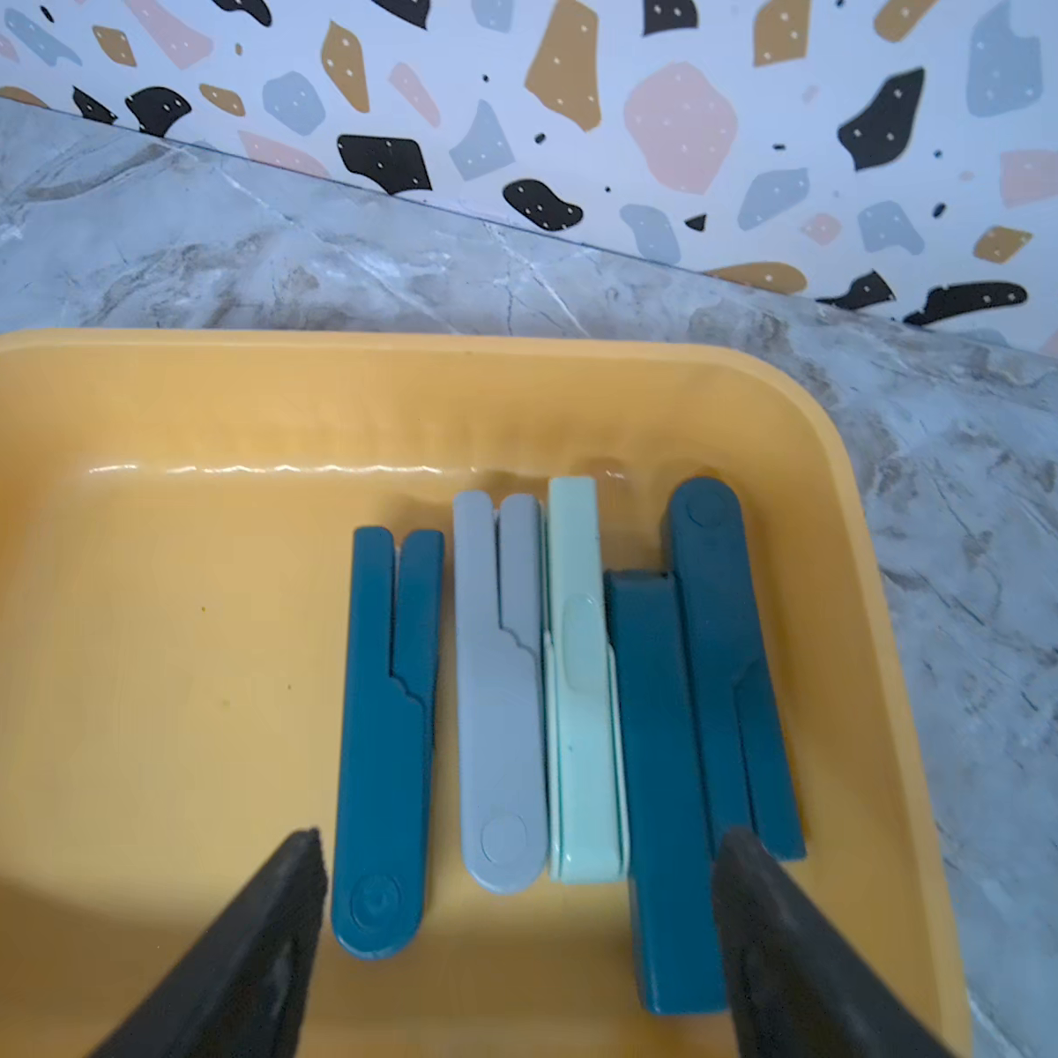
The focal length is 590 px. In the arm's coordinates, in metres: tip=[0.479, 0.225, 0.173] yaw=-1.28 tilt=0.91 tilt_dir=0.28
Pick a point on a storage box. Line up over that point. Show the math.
Storage box: at (326, 344)
Going straight down, the gripper lands at: (521, 847)
Offset right in the picture ≈ -0.077 m
Offset up in the picture ≈ 0.163 m
Picture right, in the arm's axes = (cos(yaw), sin(yaw)) = (cos(-1.28), sin(-1.28)) = (0.287, -0.958)
Picture up, in the arm's axes = (-sin(yaw), cos(yaw)) = (0.958, 0.287)
Move = offset right · picture right + offset up · picture up = -0.077 · (0.287, -0.958) + 0.163 · (0.958, 0.287) = (0.134, 0.121) m
New position = tip + move = (0.479, 0.225) + (0.134, 0.121) = (0.613, 0.346) m
Length of the move = √(0.134² + 0.121²) = 0.181 m
Lined up to begin with (within 0.02 m)? 0.181 ≥ 0.02, so no
